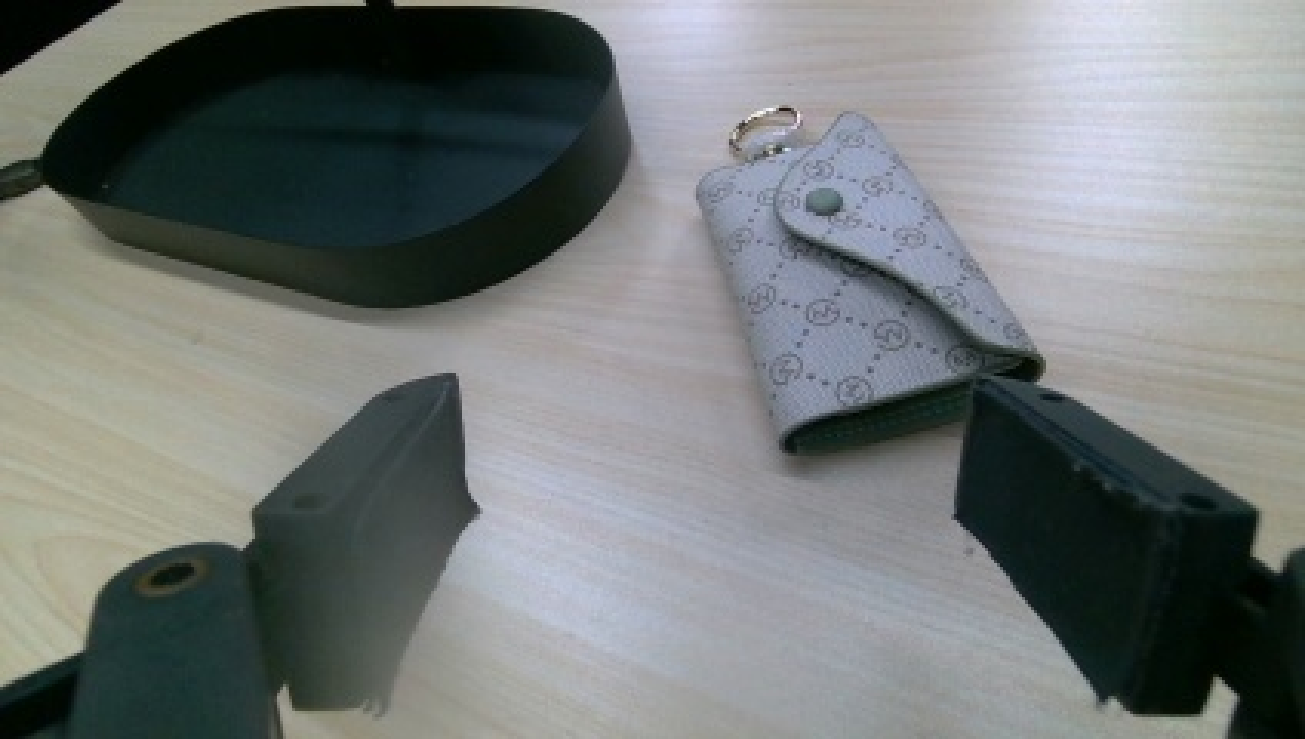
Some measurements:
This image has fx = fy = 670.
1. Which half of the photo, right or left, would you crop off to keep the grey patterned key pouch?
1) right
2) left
2)
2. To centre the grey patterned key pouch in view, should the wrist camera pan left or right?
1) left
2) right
2)
